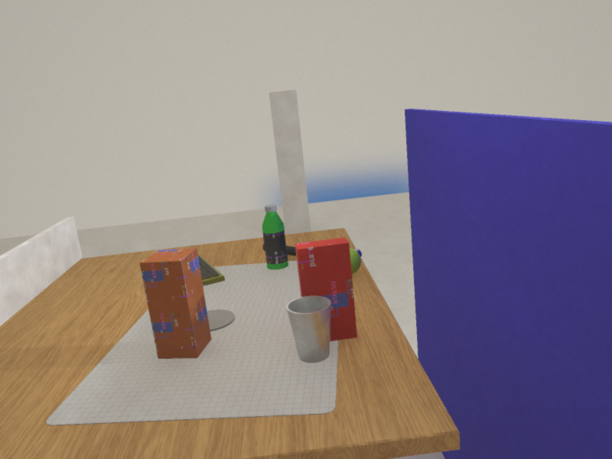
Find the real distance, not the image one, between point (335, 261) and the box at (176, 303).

Approximately 28.1 centimeters

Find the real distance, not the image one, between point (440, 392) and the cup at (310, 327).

Approximately 91.8 centimeters

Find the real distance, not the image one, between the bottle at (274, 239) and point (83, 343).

Approximately 50.2 centimeters

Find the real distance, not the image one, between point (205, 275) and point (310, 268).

Approximately 48.8 centimeters

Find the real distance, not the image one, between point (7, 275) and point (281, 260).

Approximately 64.5 centimeters

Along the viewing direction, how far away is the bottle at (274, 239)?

Approximately 131.3 centimeters

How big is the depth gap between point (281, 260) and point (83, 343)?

Approximately 30.7 centimeters

